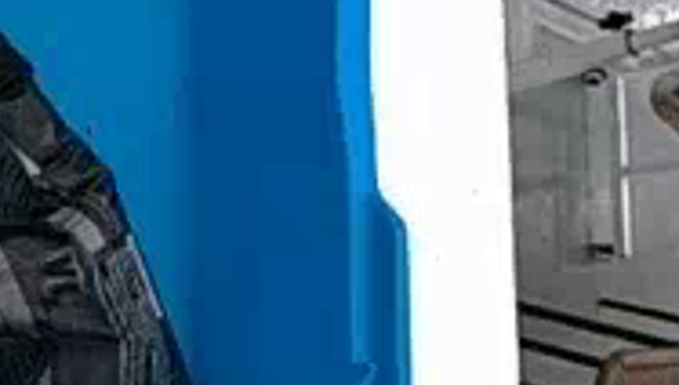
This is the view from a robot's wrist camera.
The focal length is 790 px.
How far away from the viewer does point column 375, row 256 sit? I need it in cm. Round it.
About 23 cm from the camera.
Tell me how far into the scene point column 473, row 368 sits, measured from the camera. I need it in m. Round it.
Estimated at 0.35 m.
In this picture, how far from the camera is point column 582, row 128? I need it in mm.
It's roughly 2029 mm from the lens.
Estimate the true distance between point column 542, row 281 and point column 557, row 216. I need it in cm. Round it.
I get 17 cm.
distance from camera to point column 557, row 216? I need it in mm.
Roughly 1888 mm.
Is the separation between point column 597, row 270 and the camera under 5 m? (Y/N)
Y
